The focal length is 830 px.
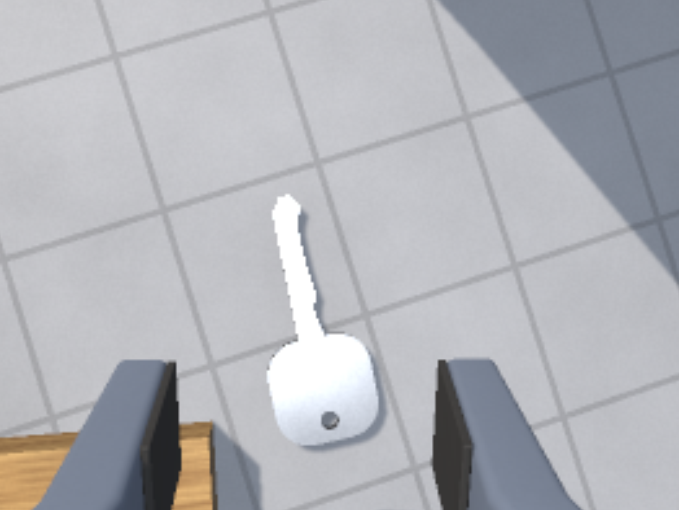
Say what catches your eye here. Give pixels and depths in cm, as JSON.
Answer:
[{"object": "key", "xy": [317, 358], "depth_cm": 18.3}]

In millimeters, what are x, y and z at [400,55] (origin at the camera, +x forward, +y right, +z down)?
(189, 14, -46)

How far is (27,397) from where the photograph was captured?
181 mm

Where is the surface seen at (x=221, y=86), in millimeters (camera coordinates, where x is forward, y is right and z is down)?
(185, -27, -38)

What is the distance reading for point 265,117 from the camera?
18.6 centimetres

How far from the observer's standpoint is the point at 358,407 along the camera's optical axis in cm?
18.4

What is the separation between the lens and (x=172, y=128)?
184mm

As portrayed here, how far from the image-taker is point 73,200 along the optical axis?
18.2cm

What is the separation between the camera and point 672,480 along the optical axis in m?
0.195

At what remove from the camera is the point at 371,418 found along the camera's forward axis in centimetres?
18.5

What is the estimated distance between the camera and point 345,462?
0.617ft
